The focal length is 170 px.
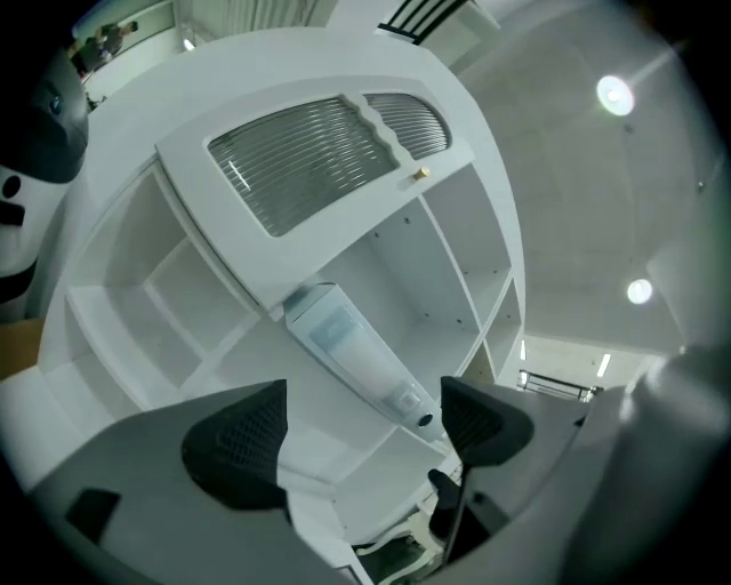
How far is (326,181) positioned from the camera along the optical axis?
21.7 centimetres

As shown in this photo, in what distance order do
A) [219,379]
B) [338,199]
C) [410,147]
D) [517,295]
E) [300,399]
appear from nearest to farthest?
[338,199], [410,147], [219,379], [300,399], [517,295]

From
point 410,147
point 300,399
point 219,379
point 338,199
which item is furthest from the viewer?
point 300,399

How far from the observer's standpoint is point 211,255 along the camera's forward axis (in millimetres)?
166

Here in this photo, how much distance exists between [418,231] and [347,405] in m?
0.58

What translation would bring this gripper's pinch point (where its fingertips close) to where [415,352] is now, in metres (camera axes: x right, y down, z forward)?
(0.157, 0.136, 0.427)

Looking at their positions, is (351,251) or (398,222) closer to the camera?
(398,222)

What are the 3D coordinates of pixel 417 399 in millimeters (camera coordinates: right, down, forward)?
(71, 141, 207)

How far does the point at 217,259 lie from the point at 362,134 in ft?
1.00

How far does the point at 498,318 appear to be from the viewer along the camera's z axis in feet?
2.35

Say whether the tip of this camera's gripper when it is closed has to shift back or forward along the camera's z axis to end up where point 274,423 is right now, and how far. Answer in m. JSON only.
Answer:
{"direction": "back", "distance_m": 0.046}

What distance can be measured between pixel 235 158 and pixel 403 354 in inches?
24.93

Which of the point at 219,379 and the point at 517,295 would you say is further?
the point at 517,295

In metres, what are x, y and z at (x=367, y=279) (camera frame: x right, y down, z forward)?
(0.008, -0.049, 0.541)

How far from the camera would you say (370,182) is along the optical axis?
0.802 feet

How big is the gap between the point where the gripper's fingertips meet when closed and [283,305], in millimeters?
150

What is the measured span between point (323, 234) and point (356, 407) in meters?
0.59

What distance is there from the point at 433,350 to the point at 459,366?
10.8cm

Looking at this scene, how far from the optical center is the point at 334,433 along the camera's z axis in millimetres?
515

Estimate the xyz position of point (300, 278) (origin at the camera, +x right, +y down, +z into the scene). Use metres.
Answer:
(-0.079, -0.021, 0.206)

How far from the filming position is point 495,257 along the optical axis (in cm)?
56.5

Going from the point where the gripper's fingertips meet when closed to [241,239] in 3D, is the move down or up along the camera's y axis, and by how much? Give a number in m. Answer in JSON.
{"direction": "up", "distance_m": 0.118}

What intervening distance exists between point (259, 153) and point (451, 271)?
1.379ft

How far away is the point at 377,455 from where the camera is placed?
0.57 metres

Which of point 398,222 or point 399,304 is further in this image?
point 399,304

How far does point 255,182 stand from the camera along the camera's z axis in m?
0.18

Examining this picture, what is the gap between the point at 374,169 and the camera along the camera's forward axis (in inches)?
9.78
